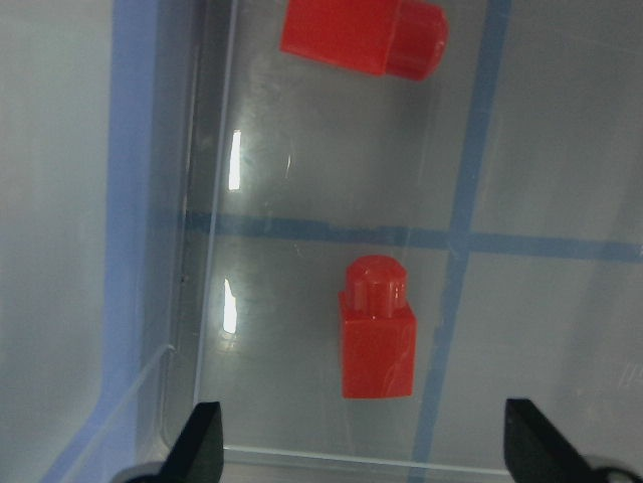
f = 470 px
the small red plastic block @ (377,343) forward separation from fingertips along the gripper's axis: 3.5 cm.
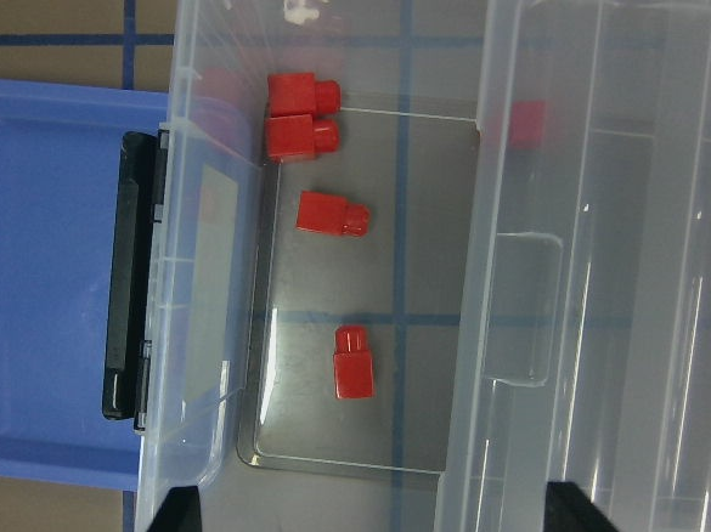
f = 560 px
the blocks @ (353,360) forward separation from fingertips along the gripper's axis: 29.2 cm.
